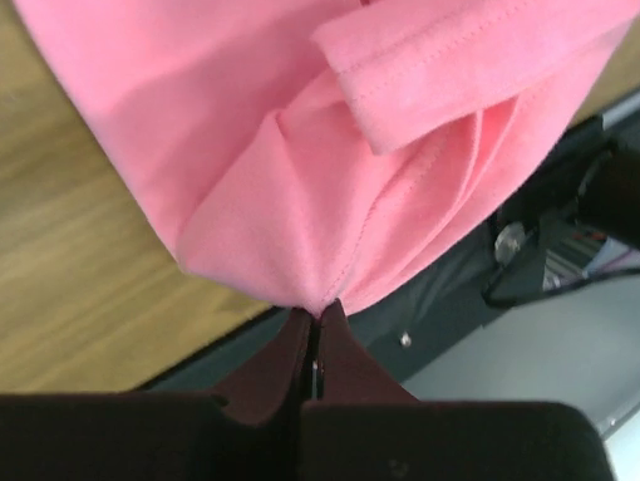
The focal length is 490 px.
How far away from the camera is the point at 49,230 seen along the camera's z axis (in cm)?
18.5

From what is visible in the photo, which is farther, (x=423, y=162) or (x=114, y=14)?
(x=114, y=14)

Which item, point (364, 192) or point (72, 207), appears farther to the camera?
point (72, 207)

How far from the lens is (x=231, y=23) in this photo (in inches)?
7.11

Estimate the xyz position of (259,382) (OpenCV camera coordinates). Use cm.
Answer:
(-1.0, 2.4, 8.3)

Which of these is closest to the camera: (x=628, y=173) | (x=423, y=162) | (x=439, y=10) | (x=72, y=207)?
(x=439, y=10)

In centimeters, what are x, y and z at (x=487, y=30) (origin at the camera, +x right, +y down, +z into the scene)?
(4.0, -5.0, 11.5)

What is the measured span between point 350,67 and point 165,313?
0.15 meters

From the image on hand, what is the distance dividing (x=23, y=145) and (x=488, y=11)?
15.1cm

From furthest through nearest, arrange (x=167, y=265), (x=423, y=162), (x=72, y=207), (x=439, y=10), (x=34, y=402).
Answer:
(x=167, y=265), (x=72, y=207), (x=423, y=162), (x=439, y=10), (x=34, y=402)

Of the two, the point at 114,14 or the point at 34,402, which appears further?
the point at 114,14

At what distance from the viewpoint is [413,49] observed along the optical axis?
0.12 meters

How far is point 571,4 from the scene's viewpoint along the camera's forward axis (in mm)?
113

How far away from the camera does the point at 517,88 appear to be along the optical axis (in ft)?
0.40

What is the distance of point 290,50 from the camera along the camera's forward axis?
194mm

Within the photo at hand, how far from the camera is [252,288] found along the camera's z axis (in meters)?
0.14

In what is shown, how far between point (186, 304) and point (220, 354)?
41mm

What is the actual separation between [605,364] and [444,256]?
383 mm

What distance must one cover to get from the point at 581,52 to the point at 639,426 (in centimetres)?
120.1

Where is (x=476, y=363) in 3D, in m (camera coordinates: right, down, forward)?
(0.128, 0.101, 0.396)

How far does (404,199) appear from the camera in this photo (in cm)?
13.7

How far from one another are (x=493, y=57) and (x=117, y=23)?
122mm

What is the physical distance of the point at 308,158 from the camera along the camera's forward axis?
0.447 feet
